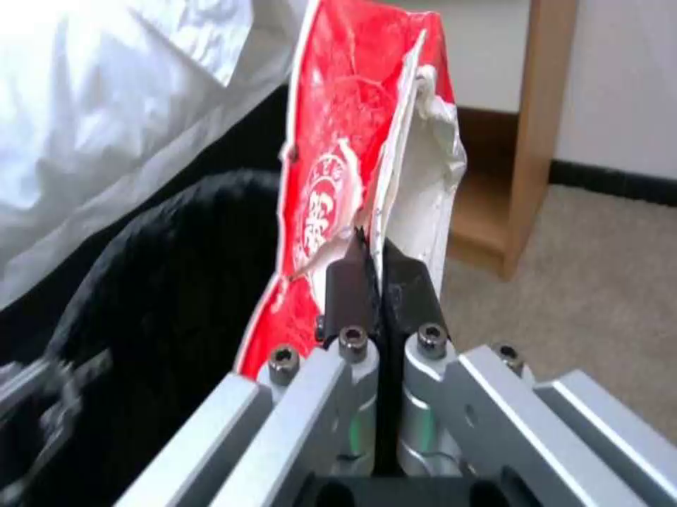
Input: I'd like to know which is nearer the camera: the spot at pixel (478, 153) or the spot at pixel (560, 346).
Output: the spot at pixel (560, 346)
Input: checking depth order, the spot at pixel (109, 351) or the spot at pixel (393, 167) nearer the camera?
Output: the spot at pixel (393, 167)
Input: What depth does the camera see the spot at pixel (602, 220) at?
Output: 761 mm
Input: Measure how much further back the spot at pixel (274, 138) is relative to the spot at pixel (175, 226).
Output: 417 mm
Input: I'm wondering how far the spot at pixel (602, 220) is from the spot at pixel (393, 167).
Output: 850 mm
Input: Calculate the distance from the spot at pixel (109, 351) to the spot at pixel (478, 153).
Output: 870 mm
